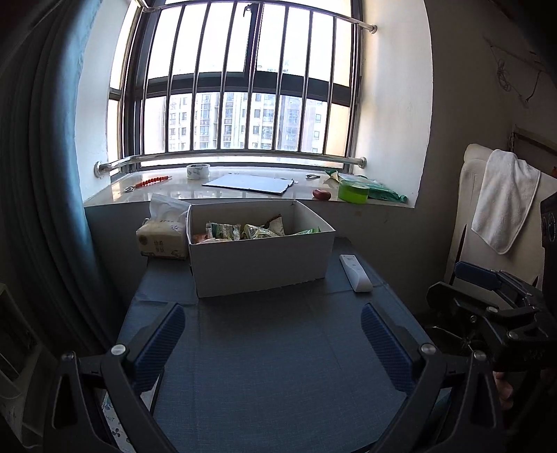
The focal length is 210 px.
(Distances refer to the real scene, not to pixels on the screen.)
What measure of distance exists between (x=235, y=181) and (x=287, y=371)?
630 mm

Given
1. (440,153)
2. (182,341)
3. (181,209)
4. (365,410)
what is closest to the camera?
(365,410)

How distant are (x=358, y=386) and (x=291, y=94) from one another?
3.521ft

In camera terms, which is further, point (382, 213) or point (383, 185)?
point (383, 185)

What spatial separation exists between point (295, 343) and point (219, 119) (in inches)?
36.23

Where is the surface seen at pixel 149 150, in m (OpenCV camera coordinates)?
(-0.607, -0.445, 0.847)

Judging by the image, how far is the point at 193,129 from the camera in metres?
0.83

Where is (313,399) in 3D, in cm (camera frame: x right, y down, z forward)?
(5.3, 21.6, 23.2)

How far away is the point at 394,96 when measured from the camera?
0.68 meters

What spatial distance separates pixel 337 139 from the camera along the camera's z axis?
1.02 m

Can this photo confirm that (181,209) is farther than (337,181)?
No

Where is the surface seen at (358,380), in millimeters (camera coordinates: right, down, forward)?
(127, 209, 256)

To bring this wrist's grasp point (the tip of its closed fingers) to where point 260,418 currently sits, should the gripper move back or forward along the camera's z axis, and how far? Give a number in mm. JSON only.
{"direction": "forward", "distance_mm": 73}

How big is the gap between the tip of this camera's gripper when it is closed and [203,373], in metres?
0.22

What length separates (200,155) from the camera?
2.909 feet

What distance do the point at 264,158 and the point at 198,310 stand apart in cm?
88.2

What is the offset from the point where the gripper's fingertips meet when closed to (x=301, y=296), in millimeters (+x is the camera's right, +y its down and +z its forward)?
(56, 77, 291)

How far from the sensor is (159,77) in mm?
685

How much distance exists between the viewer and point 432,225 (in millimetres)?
741

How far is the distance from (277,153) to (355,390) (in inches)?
37.33

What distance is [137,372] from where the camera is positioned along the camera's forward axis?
0.06m

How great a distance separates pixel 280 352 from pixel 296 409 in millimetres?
100

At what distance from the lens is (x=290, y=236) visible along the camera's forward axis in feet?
1.29

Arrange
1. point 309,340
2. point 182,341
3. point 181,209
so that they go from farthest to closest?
point 181,209
point 309,340
point 182,341

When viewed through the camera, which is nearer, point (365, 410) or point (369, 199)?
point (365, 410)

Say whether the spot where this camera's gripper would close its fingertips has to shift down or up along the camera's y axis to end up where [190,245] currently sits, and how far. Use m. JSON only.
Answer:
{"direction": "up", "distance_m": 0.028}

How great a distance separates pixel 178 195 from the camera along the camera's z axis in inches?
22.55
